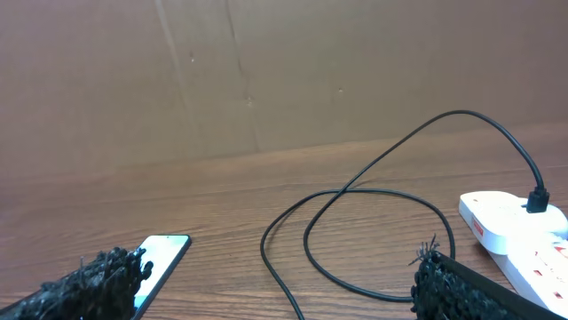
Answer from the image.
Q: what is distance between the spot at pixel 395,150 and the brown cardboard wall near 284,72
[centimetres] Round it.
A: 27 centimetres.
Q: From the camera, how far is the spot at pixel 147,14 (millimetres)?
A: 575 millimetres.
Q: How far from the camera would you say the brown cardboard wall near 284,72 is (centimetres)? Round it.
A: 59 centimetres.
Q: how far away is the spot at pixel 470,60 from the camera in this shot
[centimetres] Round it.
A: 53 centimetres.
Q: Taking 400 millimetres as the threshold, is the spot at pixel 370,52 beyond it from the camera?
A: Yes.
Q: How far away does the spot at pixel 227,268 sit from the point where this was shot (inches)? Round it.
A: 14 inches.
